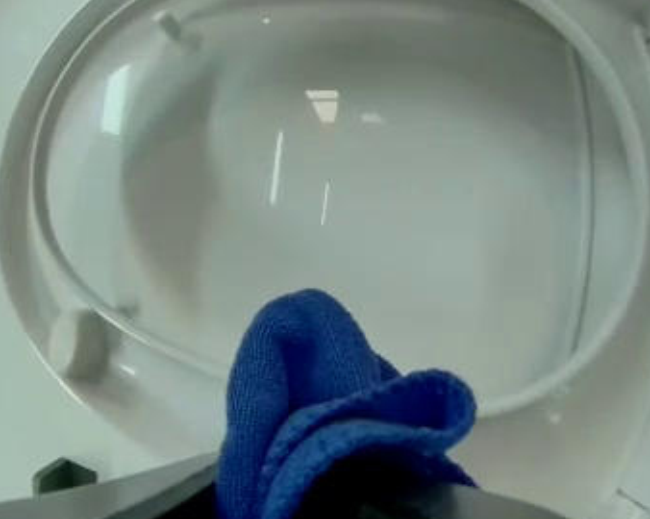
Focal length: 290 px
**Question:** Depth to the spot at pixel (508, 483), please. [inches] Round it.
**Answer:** 6 in.

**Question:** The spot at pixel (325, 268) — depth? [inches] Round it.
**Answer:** 7 in.

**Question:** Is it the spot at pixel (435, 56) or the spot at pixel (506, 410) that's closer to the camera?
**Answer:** The spot at pixel (506, 410).

